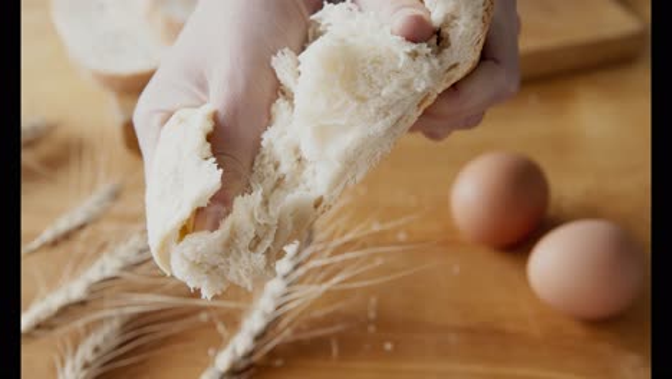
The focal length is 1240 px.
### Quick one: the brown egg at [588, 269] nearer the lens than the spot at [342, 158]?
no

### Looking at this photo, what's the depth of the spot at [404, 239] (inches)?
Its depth is about 25.5 inches.

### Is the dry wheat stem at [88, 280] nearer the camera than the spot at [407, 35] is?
no

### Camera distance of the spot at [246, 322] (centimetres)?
That's 60.1 centimetres.

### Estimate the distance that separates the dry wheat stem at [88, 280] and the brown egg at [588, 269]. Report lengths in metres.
Roughly 0.244 metres in a straight line.

